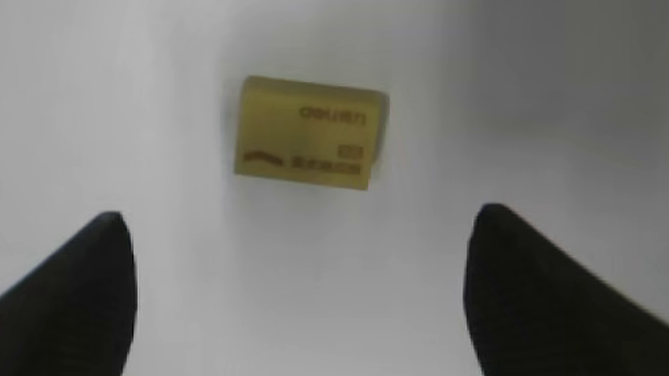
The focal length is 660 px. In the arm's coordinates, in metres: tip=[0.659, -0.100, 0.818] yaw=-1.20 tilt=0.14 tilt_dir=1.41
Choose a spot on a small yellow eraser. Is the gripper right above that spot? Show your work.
Small yellow eraser: pixel (304, 132)
Going straight down, the gripper lands at: (318, 181)
Offset right in the image: about -0.003 m
Offset up in the image: about 0.012 m
Image right, in the arm's axes = (cos(yaw), sin(yaw)) = (cos(-1.20), sin(-1.20)) = (0.362, -0.932)
Image up, in the arm's axes = (-sin(yaw), cos(yaw)) = (0.932, 0.362)
Move = offset right * image right + offset up * image up = -0.003 * (0.362, -0.932) + 0.012 * (0.932, 0.362) = (0.010, 0.007) m
New position = tip + move = (0.659, -0.100) + (0.010, 0.007) = (0.669, -0.093) m
Distance to move = sqrt(0.010^2 + 0.007^2) = 0.012 m
Lined up (within 0.02 m)? 0.012 < 0.02, so yes
